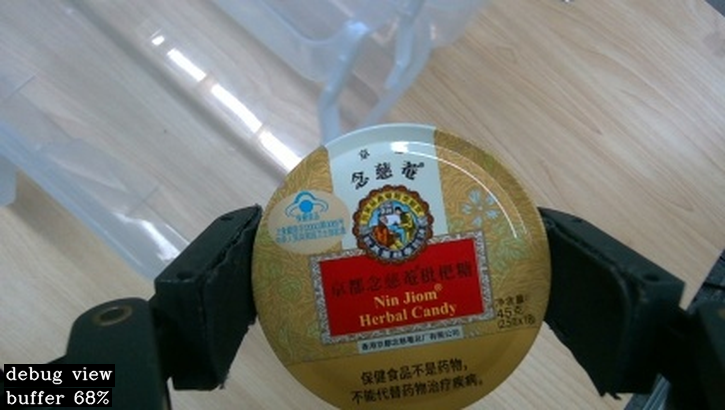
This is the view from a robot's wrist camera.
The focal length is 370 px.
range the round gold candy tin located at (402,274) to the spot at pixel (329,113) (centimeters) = 22.7
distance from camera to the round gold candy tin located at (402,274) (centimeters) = 7.7
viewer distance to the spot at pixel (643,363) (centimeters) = 6.4
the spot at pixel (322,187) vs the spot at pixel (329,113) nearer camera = spot at pixel (322,187)
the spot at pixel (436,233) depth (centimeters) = 7.7
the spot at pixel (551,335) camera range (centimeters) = 27.2
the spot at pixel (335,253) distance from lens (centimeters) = 7.7
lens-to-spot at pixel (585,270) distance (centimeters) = 7.2
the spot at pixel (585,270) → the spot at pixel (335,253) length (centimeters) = 4.9
